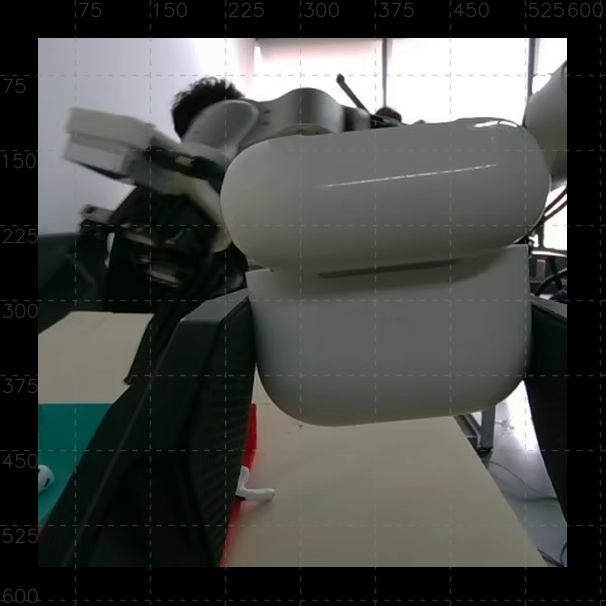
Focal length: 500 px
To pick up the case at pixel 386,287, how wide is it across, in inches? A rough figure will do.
1
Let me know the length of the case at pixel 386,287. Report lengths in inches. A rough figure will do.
2
